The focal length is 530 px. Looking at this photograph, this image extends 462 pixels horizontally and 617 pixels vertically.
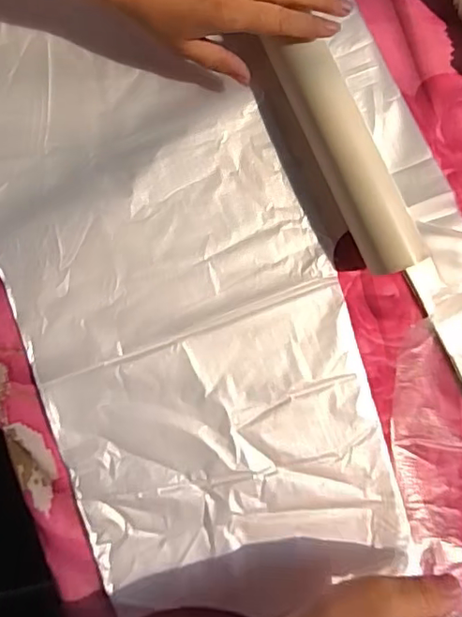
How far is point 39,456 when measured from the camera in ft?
1.23

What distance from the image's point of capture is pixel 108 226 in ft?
1.18

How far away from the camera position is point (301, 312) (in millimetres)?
384

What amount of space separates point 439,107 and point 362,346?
0.587 ft

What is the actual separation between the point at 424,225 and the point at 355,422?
0.456 ft

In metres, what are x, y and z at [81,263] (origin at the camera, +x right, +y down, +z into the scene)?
(-0.104, -0.034, 0.363)

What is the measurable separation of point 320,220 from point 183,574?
24.0cm

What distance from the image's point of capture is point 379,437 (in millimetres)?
398

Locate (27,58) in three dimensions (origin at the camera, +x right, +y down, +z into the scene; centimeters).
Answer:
(-14.8, -18.0, 33.6)

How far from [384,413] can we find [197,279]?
150mm

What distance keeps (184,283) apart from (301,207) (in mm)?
98

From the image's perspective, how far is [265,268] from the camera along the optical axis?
377mm

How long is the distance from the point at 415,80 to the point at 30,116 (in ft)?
0.93

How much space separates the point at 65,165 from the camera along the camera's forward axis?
352 millimetres

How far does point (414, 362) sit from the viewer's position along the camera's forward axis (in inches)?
15.66

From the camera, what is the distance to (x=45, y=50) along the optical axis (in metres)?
0.34

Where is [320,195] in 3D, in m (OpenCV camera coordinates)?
(0.063, -0.085, 0.378)

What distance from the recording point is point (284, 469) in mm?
395
